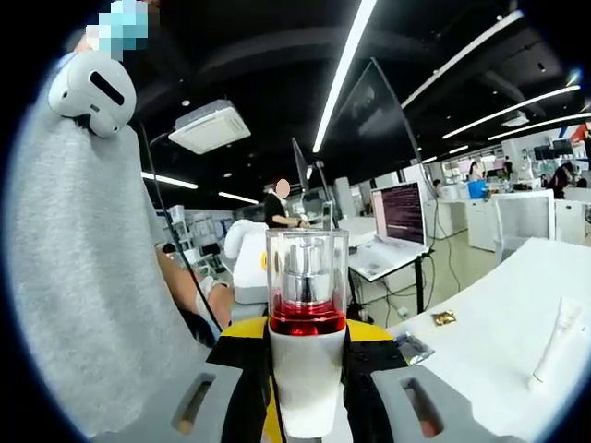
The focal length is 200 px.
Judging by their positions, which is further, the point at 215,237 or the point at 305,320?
the point at 215,237

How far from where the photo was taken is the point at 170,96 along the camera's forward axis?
1437mm

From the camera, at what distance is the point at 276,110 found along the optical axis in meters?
2.58

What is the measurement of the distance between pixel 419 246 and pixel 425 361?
1.351 ft

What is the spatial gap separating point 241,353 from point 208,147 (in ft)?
10.86

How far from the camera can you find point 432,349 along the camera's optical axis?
313 mm

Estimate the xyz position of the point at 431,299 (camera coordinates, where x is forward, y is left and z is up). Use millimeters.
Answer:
(1574, -1228, -672)

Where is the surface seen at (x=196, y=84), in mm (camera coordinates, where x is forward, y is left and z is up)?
(1465, 1264, 1673)

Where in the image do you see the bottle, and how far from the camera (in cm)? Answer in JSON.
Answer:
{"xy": [307, 341], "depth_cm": 7.7}

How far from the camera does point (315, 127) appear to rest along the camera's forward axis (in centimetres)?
334.4

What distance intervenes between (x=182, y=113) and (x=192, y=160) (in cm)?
158.3

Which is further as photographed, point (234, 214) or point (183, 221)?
point (234, 214)

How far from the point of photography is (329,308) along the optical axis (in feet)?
0.26

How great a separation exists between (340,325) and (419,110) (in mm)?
4514

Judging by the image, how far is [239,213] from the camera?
5.07 m

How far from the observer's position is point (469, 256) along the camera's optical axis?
6.694 feet

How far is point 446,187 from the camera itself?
268.1cm

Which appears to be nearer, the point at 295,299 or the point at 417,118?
the point at 295,299
